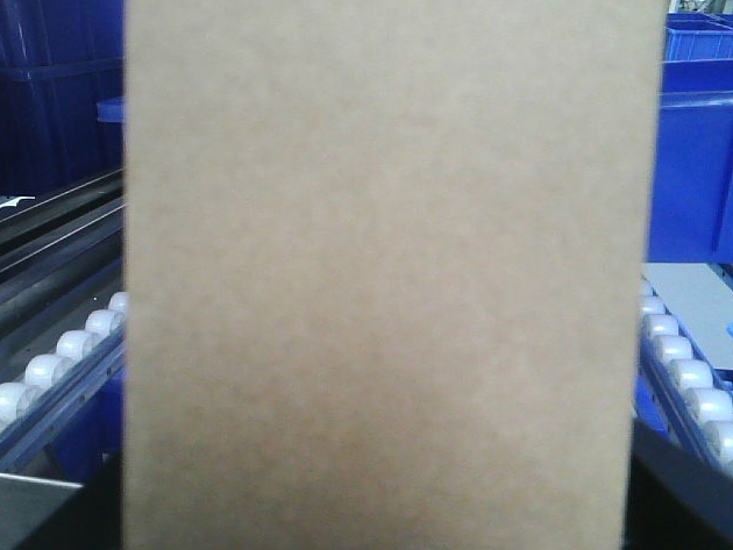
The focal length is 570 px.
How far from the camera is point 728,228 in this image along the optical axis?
0.58m

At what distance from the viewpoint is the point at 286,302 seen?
0.07 m

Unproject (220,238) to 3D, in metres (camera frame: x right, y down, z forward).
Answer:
(-0.017, -0.004, 0.069)

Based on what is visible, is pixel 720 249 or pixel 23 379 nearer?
pixel 23 379

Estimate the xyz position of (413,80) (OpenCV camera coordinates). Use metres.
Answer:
(0.005, -0.022, 0.065)

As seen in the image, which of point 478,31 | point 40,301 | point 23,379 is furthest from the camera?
point 40,301

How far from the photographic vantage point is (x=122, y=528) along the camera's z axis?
0.240 ft

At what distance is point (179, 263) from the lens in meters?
0.07

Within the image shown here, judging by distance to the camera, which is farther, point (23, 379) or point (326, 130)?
point (23, 379)

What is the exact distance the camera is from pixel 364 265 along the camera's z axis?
69 millimetres

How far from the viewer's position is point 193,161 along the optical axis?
0.07m

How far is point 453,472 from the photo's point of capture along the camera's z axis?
0.07 metres

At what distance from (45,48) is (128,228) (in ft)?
2.73

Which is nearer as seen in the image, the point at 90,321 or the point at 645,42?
the point at 645,42

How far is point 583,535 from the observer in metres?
0.07

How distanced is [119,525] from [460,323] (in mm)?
49

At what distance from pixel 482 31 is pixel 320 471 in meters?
0.06

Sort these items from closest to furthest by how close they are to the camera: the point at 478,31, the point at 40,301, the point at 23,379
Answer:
the point at 478,31
the point at 23,379
the point at 40,301

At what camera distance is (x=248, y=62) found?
65 millimetres

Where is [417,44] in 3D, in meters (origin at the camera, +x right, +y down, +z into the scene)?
(0.006, -0.026, 0.064)

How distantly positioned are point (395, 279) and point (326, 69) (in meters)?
0.03
